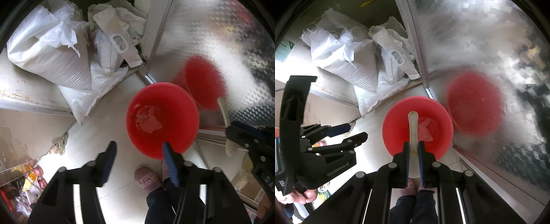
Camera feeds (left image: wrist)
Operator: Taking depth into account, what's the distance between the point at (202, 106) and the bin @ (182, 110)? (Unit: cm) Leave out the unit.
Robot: 7.1
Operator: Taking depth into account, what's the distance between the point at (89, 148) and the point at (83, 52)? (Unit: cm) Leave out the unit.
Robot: 46.0
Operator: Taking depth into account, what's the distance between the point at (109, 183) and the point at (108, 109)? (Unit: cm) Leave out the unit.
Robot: 42.4
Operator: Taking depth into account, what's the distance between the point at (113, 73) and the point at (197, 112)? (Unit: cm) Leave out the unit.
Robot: 32.7
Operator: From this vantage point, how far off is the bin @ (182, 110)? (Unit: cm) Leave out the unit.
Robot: 33.2
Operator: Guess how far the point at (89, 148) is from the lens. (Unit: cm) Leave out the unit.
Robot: 50.2
